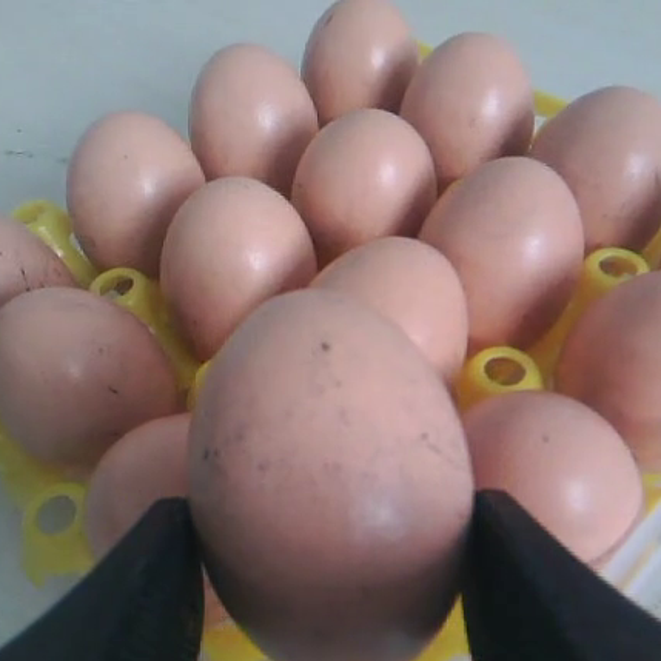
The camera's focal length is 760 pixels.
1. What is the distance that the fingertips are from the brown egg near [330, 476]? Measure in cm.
2.9 cm.
